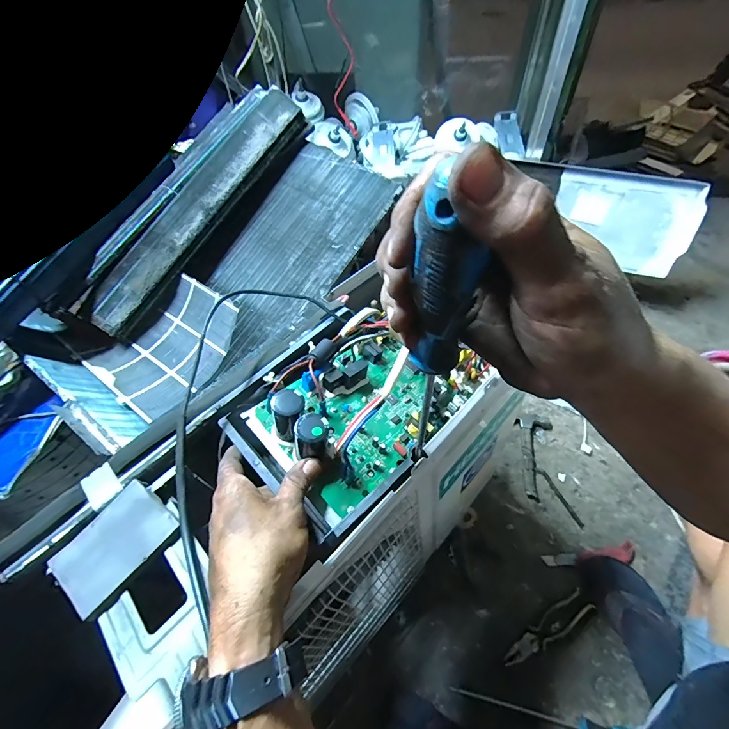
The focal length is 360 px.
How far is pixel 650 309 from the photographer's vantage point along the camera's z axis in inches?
47.00

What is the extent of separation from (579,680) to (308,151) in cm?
110.6

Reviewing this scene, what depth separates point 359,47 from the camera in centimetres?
140.3

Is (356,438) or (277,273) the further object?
(277,273)

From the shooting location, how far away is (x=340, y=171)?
719 millimetres

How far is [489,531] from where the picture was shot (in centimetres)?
76.8

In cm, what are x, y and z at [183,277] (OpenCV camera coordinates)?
(-33.3, -16.0, 65.9)

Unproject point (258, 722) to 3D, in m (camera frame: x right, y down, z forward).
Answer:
(-0.057, 0.194, 0.194)

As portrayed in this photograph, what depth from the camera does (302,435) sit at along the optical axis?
29.9cm

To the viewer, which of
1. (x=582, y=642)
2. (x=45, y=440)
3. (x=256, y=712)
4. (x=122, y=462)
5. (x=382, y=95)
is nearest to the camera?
(x=256, y=712)

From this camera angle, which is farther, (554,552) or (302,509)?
(554,552)

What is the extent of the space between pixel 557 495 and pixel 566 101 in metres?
1.28

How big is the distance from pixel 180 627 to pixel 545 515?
758mm

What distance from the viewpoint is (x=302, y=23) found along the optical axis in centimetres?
118.0

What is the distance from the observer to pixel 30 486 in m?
0.55

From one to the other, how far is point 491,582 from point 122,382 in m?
0.78

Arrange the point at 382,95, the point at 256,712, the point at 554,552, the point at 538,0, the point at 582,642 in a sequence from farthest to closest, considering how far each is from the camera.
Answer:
1. the point at 382,95
2. the point at 538,0
3. the point at 554,552
4. the point at 582,642
5. the point at 256,712

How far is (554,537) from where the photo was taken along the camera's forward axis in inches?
29.75

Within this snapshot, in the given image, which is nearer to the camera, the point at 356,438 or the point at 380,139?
the point at 356,438

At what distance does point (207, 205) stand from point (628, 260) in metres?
1.16

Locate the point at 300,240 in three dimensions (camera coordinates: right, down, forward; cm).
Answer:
(-12.3, -24.0, 69.3)

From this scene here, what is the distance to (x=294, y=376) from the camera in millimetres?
413

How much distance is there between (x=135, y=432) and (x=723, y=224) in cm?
224.7
